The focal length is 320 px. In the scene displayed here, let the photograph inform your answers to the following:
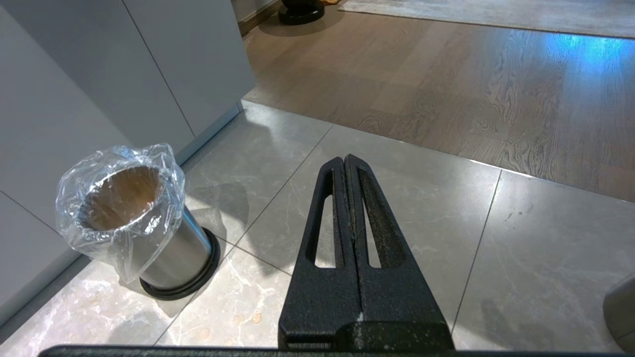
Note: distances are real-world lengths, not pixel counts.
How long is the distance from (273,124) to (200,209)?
43.7 centimetres

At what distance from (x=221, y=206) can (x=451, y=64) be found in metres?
1.101

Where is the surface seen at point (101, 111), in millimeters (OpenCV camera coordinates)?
(-561, -175, 813)

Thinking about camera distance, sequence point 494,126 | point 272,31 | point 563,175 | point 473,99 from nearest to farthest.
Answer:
point 563,175
point 494,126
point 473,99
point 272,31

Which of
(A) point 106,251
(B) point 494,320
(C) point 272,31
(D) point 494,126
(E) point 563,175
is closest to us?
(A) point 106,251

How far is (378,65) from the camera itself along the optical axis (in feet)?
4.667

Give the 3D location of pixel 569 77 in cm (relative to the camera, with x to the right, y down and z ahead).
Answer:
(94.2, -38.6, 119.9)

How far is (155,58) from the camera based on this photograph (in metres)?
0.884

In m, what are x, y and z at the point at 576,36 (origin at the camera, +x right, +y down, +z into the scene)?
(1.102, -0.615, 1.365)

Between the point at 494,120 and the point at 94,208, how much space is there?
3.964 feet

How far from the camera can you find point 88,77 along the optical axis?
2.507ft

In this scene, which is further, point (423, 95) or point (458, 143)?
point (423, 95)

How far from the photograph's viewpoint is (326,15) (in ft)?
6.008

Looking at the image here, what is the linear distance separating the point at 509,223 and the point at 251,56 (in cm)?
138.8

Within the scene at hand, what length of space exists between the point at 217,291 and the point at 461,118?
0.967m

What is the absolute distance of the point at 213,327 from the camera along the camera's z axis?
0.758m

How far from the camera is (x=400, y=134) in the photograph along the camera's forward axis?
111.6 centimetres

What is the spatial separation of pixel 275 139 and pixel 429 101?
60.2 centimetres

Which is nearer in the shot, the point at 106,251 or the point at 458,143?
the point at 106,251

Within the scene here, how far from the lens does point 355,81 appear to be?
1.363m

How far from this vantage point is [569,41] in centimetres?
135.1

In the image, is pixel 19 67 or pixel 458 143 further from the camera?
pixel 458 143

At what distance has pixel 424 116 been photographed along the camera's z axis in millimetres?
1159
